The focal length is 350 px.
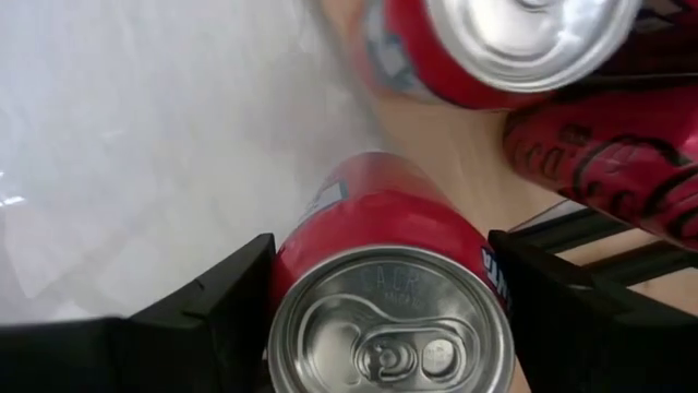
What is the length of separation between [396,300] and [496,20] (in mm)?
71

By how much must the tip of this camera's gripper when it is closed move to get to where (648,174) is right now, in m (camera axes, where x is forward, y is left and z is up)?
(0.017, -0.099, 0.026)

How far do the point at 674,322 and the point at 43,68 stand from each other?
0.311 metres

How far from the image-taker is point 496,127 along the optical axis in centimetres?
22.2

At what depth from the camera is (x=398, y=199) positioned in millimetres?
94

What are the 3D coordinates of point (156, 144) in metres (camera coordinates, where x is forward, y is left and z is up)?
(0.242, 0.129, 0.035)

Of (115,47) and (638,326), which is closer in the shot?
(638,326)

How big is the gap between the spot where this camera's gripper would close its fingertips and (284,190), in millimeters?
164

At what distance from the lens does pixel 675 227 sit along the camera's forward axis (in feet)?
0.399

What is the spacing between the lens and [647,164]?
127mm

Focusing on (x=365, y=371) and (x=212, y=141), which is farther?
(x=212, y=141)

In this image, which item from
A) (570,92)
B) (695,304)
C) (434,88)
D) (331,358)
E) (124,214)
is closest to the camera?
(331,358)

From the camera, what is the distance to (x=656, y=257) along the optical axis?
0.284m

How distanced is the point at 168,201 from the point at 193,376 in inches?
8.85

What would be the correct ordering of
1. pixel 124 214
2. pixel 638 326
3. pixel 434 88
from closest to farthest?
pixel 638 326
pixel 434 88
pixel 124 214

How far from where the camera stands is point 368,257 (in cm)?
7.8

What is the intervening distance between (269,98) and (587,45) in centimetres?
19.2

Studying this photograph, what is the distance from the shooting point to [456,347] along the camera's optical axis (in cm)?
8.1

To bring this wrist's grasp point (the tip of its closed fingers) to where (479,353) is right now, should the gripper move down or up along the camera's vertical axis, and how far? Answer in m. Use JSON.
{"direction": "down", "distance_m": 0.017}

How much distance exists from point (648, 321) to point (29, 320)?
36.6 cm

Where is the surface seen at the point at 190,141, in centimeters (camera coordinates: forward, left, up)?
(24.4, 10.6, 3.7)

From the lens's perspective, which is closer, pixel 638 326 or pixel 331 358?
pixel 638 326

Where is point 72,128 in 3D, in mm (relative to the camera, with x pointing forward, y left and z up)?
(232, 180, 44)

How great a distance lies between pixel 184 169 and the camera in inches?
9.79

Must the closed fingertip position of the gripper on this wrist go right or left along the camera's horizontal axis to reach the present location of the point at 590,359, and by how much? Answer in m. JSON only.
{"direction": "right", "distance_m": 0.037}

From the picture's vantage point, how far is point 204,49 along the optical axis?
0.228 m

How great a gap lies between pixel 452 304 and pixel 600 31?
78mm
